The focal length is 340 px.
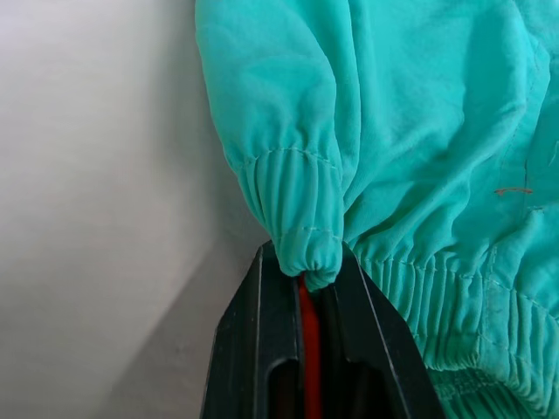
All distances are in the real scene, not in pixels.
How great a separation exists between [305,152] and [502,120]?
0.09m

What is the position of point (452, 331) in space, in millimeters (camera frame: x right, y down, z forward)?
(47, 34, 92)

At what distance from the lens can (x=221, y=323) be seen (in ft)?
0.21

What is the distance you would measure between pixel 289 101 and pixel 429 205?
5.4 cm

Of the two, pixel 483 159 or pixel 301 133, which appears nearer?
pixel 301 133

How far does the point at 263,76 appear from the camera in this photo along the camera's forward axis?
80mm

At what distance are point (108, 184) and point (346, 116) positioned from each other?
0.06 meters

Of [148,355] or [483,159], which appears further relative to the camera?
[483,159]

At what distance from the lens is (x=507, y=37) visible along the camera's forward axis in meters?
0.12

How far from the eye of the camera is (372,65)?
0.10 meters

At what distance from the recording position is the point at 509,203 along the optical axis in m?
0.12

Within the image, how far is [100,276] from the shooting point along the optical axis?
0.08 m

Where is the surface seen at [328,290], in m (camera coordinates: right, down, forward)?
(0.009, 0.016, 0.066)

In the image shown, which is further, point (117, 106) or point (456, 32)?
point (456, 32)

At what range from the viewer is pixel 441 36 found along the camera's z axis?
12.1cm

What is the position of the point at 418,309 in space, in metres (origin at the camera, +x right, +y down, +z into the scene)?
(0.038, 0.028, 0.093)

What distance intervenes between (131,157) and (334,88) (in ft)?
0.18

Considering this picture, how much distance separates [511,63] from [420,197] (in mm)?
70

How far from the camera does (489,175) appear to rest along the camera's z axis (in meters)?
0.12

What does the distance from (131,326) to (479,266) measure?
9.9 cm

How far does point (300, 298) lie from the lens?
0.07m
